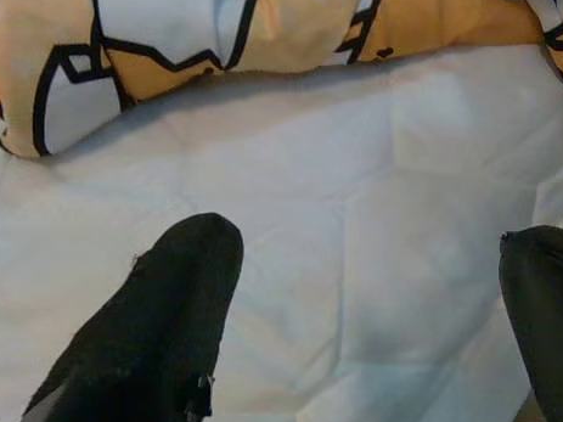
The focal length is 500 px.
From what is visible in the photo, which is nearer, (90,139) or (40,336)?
(40,336)

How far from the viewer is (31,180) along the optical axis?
31.6 centimetres

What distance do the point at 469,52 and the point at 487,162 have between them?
0.071 meters

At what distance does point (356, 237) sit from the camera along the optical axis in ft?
0.891

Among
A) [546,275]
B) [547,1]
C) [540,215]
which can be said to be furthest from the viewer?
[540,215]

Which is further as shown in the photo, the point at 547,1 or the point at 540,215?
the point at 540,215

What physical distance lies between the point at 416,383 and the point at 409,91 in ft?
0.566

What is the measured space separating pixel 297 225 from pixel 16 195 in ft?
0.571

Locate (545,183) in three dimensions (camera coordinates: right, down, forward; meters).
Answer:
(0.164, -0.017, 0.293)

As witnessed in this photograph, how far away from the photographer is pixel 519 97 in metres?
0.287

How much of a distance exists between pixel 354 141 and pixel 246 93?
0.249 ft

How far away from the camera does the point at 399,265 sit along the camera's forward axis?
0.887 feet

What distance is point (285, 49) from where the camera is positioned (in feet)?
0.914

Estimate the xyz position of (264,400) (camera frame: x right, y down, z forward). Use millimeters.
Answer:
(-8, 96, 252)

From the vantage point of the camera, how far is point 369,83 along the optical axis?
0.300 meters

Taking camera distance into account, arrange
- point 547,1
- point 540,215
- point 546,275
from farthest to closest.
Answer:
point 540,215 > point 547,1 > point 546,275

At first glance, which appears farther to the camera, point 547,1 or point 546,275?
point 547,1

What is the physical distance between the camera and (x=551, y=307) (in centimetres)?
7.7

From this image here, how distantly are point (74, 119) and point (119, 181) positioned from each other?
0.140 ft

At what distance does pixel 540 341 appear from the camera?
8.1 centimetres

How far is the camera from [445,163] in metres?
0.280

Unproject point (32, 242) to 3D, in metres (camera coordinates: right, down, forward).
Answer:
(-0.142, 0.018, 0.296)

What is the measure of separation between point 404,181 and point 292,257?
77mm
